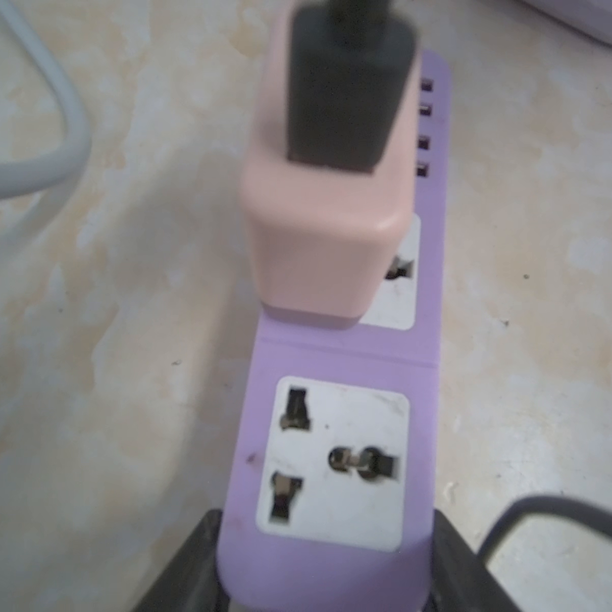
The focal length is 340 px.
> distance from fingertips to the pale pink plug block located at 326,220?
roughly 0.076 m
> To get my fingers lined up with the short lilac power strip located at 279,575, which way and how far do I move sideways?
Just about 0.006 m to the left.
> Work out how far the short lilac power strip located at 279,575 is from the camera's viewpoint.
Looks like 0.068 m.
